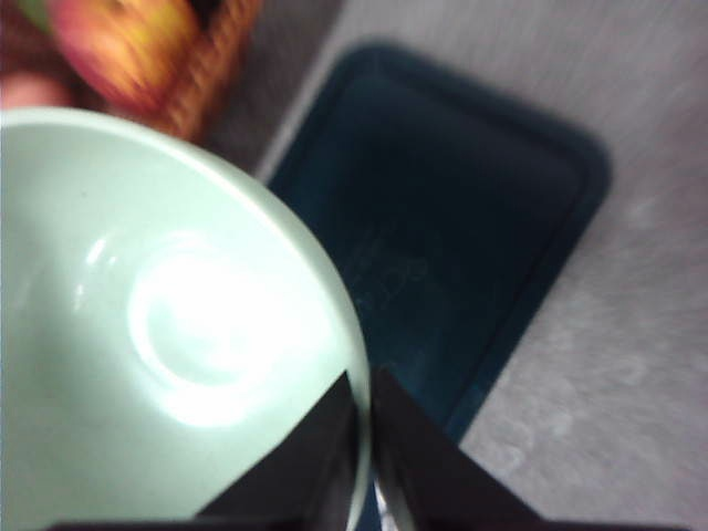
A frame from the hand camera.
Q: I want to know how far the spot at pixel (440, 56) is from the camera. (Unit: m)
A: 0.268 metres
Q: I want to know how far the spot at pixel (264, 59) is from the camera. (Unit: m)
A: 0.288 metres
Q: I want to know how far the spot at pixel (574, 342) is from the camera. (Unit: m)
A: 0.246 metres
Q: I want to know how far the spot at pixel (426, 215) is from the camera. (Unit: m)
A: 0.261 metres
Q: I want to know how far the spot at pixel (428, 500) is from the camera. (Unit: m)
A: 0.071 metres
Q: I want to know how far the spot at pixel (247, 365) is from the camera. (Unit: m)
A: 0.155 metres
